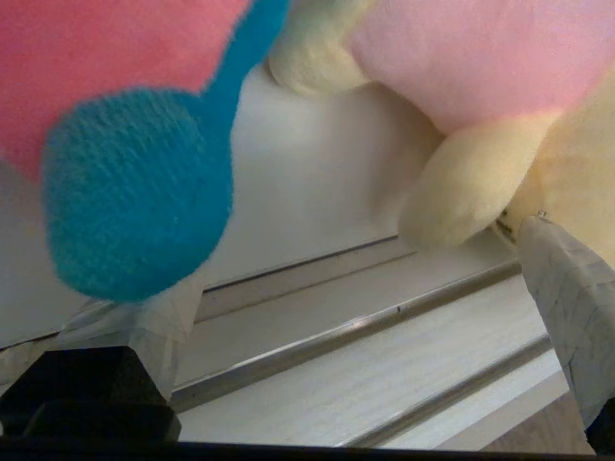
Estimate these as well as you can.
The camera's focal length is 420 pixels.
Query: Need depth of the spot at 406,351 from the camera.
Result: 16.1 cm
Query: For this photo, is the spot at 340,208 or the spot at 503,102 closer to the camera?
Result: the spot at 503,102
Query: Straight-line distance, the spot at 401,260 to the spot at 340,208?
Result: 3.5 cm
